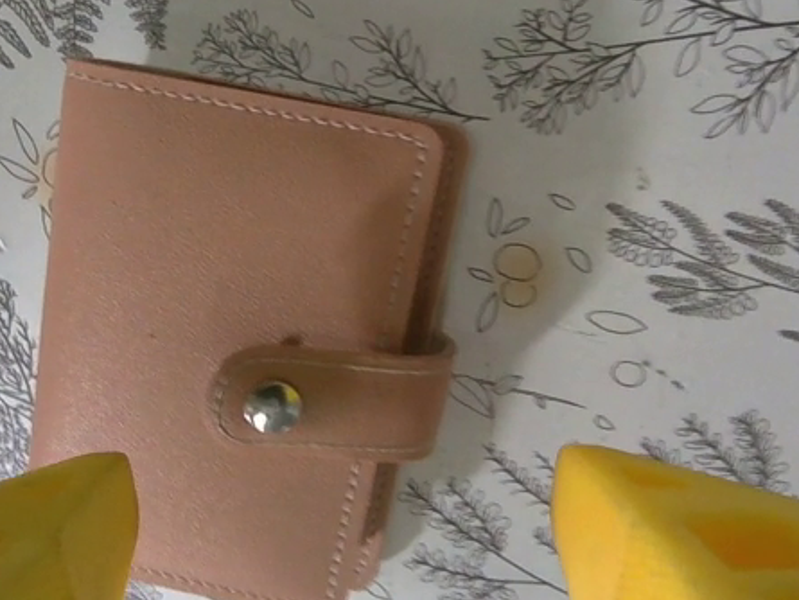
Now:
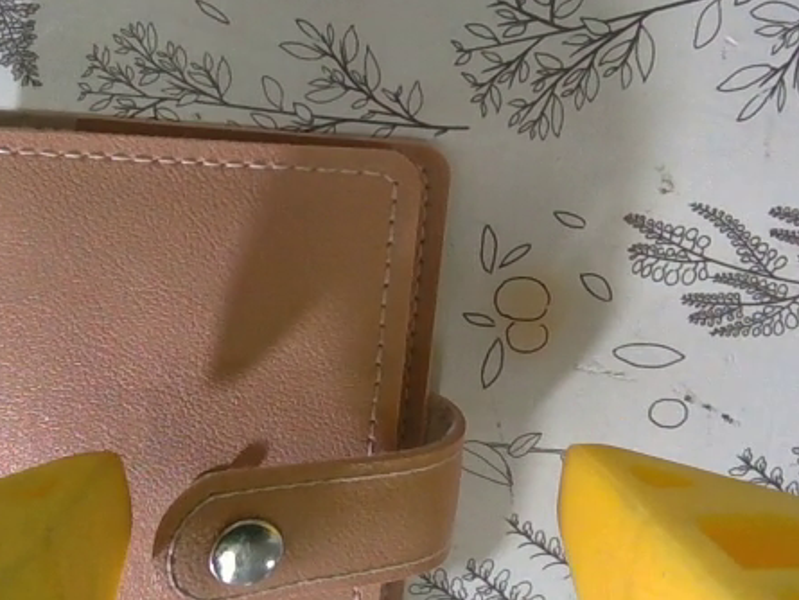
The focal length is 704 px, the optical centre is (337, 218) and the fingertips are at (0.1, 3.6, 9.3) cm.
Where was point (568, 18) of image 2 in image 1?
[576, 42]
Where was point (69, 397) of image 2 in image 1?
[158, 281]
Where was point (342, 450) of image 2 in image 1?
[356, 347]
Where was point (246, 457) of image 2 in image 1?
[283, 343]
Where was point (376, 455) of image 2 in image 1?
[381, 354]
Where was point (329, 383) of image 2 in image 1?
[353, 295]
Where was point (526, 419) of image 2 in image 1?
[511, 363]
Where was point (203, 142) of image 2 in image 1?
[285, 100]
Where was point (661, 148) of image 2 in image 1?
[641, 152]
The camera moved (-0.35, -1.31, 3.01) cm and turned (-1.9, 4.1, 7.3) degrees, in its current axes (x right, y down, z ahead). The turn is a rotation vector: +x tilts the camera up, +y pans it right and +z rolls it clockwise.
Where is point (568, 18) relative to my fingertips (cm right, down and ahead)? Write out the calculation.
Match in image 1: (576, 42)
Lens distortion: small
Without the rotation = (576, 42) rotated by (1.9, -4.1, -7.3) degrees = (498, -5)
Disparity in x = 498 − 568 = -70 px
Pixels from centre = 498 − 337 = 161 px
Depth = (focal length × move right − pixels from centre × move ahead) ÷ disparity = (704 × (-0.35) − 161 × 3.01) ÷ (-70) = (-246.4 − 484.61) ÷ (-70) = -731.01 ÷ (-70) = 10.4 cm
Right of the camera = (x − centre x) × depth ÷ focal length = (568 − 337) × 10.4 ÷ 704 = 3.4 cm
Down from the camera = (y − centre y) × depth ÷ focal length = (18 − 218) × 10.4 ÷ 704 = -3.0 cm
From the fingertips = (right, down, depth) − fingertips = (3.4, -3.0, 10.4) − (0.1, 3.6, 9.3) = (3.3, -6.6, 1.1) cm
Would the fingertips close on that exact spot? no
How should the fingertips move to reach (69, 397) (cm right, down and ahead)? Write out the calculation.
Match in image 1: (158, 281)
Lens distortion: small
Without the rotation = (158, 281) rotated by (1.9, -4.1, -7.3) degrees = (112, 284)
Disparity in y = 284 − 397 = -113 px
Pixels from centre = 284 − 218 = 66 px
Depth = (focal length × move down − pixels from centre × move ahead) ÷ disparity = (704 × (-1.31) − 66 × 3.01) ÷ (-113) = (-922.24 − 198.66) ÷ (-113) = -1120.9 ÷ (-113) = 9.9 cm
Right of the camera = (x − centre x) × depth ÷ focal length = (69 − 337) × 9.9 ÷ 704 = -3.8 cm
Down from the camera = (y − centre y) × depth ÷ focal length = (397 − 218) × 9.9 ÷ 704 = 2.5 cm
From the fingertips = (right, down, depth) − fingertips = (-3.8, 2.5, 9.9) − (0.1, 3.6, 9.3) = (-3.9, -1.1, 0.6) cm
Would the fingertips close on that exact spot? maybe
